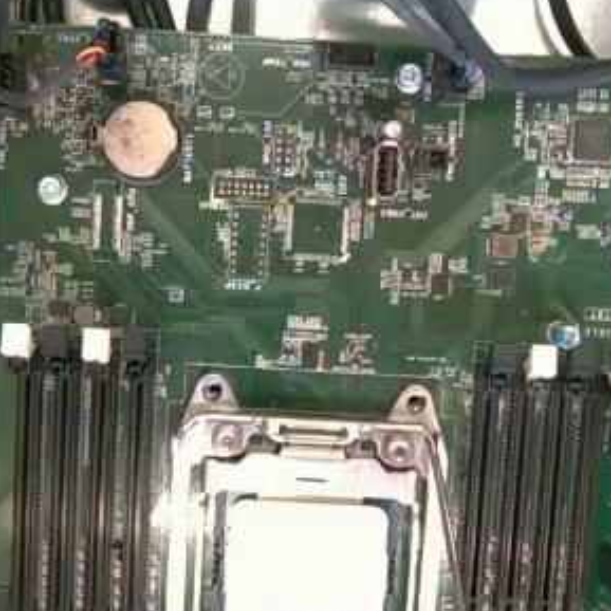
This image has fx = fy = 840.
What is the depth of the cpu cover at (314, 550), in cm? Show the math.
Physical size ≈ 8.0 cm
Opposite edges: (168, 554), (455, 548)
Apparent size = √((455 − 168)² + (554 − 548)²) = 287 px
Depth = focal length × physical size ÷ apparent size = 840 × 8.0 ÷ 287 = 23.4 cm
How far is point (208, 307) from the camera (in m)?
0.230
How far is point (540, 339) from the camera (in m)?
0.232
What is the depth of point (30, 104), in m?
0.212
